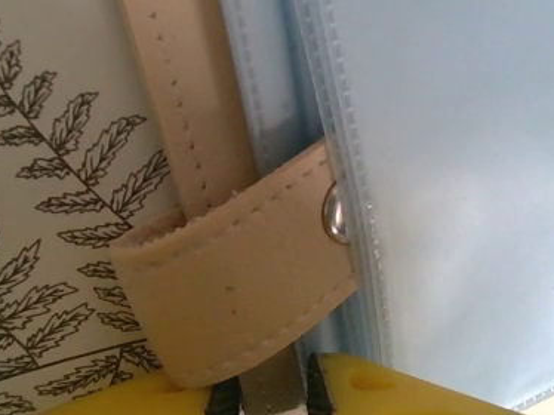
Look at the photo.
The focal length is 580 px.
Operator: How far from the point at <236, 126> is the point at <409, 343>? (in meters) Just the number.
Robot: 0.043
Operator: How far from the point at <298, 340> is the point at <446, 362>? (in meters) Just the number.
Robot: 0.025
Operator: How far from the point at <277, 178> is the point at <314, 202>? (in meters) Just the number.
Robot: 0.006
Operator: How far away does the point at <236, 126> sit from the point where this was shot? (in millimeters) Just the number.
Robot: 78
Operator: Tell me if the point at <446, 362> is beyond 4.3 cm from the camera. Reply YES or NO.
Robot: YES.
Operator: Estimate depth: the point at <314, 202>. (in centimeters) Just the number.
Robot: 7.6
